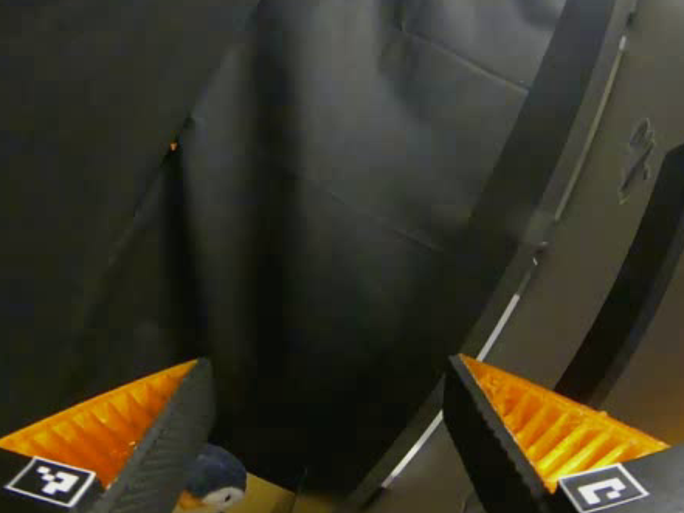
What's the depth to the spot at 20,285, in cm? It's roughly 60.8 cm from the lens.
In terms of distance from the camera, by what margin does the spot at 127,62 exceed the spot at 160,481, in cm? It's 48.8 cm deeper.
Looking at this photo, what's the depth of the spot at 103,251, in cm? Its depth is about 73.0 cm.
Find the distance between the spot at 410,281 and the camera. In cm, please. The camera is 83.4 cm from the spot at 410,281.
